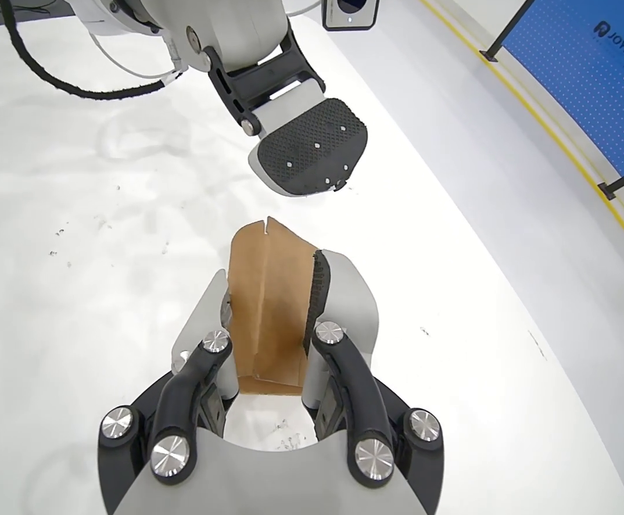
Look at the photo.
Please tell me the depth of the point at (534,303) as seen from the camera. 51 in
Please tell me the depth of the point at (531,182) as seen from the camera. 65 in
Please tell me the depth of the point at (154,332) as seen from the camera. 8 in
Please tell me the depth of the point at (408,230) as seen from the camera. 13 in
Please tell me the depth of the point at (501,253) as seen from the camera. 53 in
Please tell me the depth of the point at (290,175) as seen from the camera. 5 in
